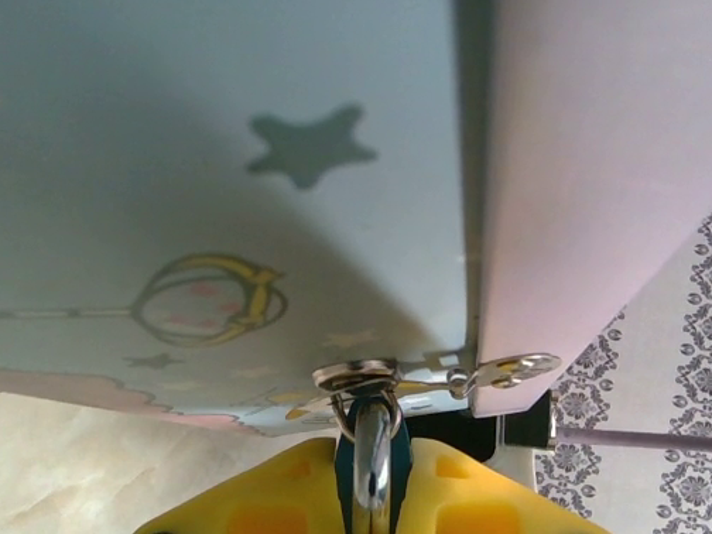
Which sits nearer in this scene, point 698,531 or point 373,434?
point 373,434

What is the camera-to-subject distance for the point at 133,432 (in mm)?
176

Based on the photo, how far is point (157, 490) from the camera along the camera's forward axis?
7.68 inches

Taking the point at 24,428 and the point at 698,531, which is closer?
the point at 24,428

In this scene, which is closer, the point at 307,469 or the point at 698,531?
the point at 307,469

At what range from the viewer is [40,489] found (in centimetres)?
14.2

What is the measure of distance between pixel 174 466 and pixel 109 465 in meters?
0.04

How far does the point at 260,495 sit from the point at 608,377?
643mm

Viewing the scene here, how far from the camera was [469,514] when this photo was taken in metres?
0.07

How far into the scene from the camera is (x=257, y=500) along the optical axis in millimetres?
72

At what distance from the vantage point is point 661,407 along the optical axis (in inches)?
24.07

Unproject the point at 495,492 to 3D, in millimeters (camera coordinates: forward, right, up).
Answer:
(74, 19, -30)

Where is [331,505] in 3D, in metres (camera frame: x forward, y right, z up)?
(0.071, -0.003, -0.031)

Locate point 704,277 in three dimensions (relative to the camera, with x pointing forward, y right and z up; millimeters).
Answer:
(632, 405, -12)

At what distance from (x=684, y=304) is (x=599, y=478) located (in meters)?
0.22

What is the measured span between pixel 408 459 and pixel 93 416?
0.365 ft

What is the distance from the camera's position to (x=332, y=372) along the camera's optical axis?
7.9cm

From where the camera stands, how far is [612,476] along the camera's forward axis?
0.61 m

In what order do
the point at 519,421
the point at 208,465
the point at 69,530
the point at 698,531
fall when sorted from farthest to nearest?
the point at 698,531 > the point at 208,465 > the point at 519,421 > the point at 69,530

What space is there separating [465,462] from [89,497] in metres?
0.13

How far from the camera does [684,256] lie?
2.109 ft

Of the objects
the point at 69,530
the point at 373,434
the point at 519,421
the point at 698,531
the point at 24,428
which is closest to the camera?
the point at 373,434

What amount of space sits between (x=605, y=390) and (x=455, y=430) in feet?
1.64
